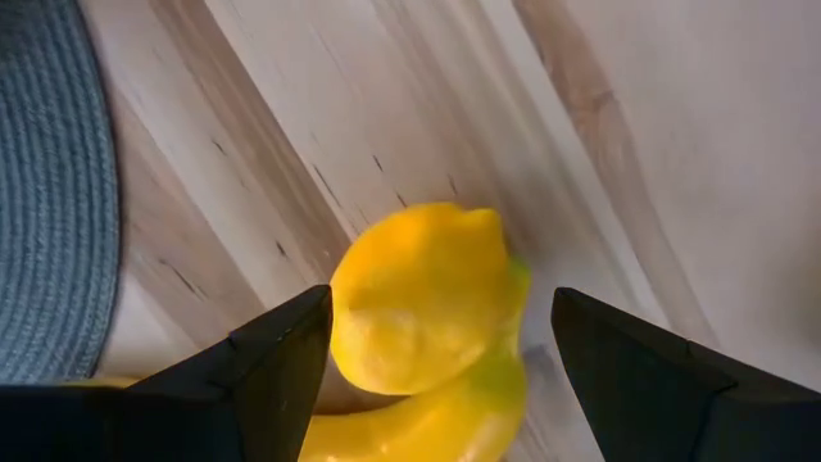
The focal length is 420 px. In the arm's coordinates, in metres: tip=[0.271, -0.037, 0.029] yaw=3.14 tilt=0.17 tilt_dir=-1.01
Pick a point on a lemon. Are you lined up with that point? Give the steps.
Lemon: at (417, 295)
Going straight down, the gripper lands at: (451, 301)
Gap right in the picture ≈ -0.009 m
Gap up in the picture ≈ 0.002 m
Picture right, in the arm's axes = (cos(yaw), sin(yaw)) = (cos(3.14), sin(3.14)) = (-1.000, 0.002)
Picture up, in the arm's axes = (-sin(yaw), cos(yaw)) = (-0.002, -1.000)
Move = gap right * picture right + gap up * picture up = -0.009 * (-1.000, 0.002) + 0.002 * (-0.002, -1.000) = (0.009, -0.002) m
Goal = tip + move = (0.271, -0.037) + (0.009, -0.002) = (0.280, -0.039) m
Length of the move = sqrt(0.009^2 + (-0.002)^2) = 0.009 m
Lined up (within 0.02 m)? 0.009 < 0.02, so yes
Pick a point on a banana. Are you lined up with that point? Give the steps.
Banana: at (423, 417)
Going straight down, the gripper lands at: (451, 301)
Gap right in the picture ≈ -0.009 m
Gap up in the picture ≈ -0.046 m
Picture right, in the arm's axes = (cos(yaw), sin(yaw)) = (cos(3.14), sin(3.14)) = (-1.000, 0.002)
Picture up, in the arm's axes = (-sin(yaw), cos(yaw)) = (-0.002, -1.000)
Move = gap right * picture right + gap up * picture up = -0.009 * (-1.000, 0.002) + (-0.046) * (-0.002, -1.000) = (0.009, 0.046) m
Goal = tip + move = (0.271, -0.037) + (0.009, 0.046) = (0.280, 0.009) m
Length of the move = sqrt(0.009^2 + 0.046^2) = 0.047 m
Lined up (within 0.02 m)? 0.047 >= 0.02, so no
